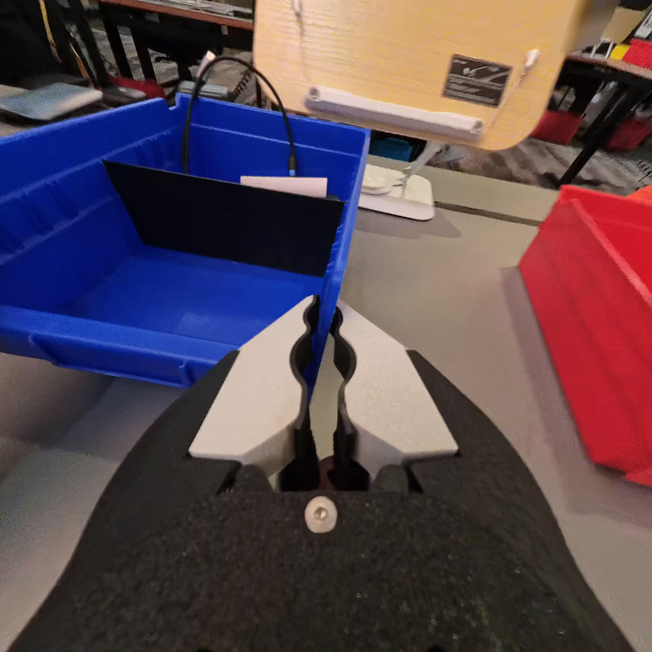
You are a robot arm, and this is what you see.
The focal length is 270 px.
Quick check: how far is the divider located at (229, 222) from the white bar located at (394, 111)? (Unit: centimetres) 23.2 cm
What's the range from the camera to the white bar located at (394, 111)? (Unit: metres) 0.307 m
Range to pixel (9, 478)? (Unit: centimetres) 16.8 cm
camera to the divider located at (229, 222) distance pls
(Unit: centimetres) 23.5 cm
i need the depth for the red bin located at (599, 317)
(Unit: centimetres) 22.6 cm
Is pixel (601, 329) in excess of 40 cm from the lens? nope
